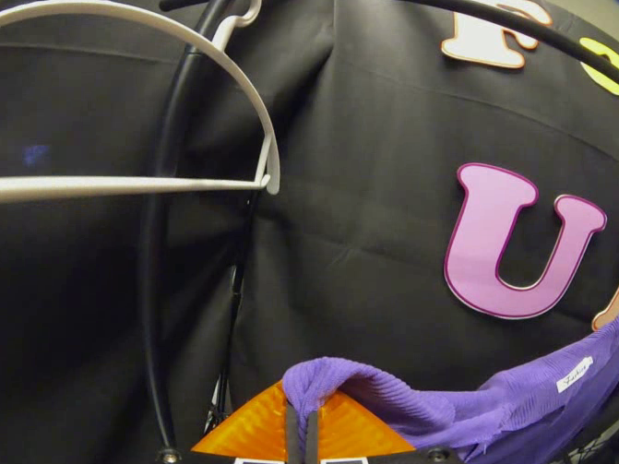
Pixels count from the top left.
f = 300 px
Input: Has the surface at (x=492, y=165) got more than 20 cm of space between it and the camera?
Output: Yes.
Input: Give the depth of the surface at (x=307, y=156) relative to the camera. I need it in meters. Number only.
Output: 0.509
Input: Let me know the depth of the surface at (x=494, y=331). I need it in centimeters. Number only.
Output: 44.7
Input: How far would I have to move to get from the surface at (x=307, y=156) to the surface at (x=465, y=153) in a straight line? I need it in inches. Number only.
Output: 11.1
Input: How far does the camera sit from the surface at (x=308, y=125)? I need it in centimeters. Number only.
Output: 50.0
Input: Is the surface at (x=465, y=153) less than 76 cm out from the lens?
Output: Yes.
